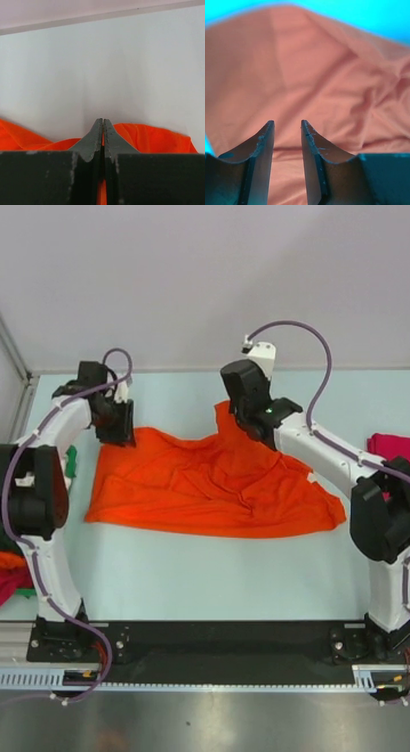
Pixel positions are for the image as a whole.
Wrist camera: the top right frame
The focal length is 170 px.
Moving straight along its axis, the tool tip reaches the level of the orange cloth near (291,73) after 69 millimetres.
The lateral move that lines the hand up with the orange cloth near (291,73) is 5 millimetres to the right.
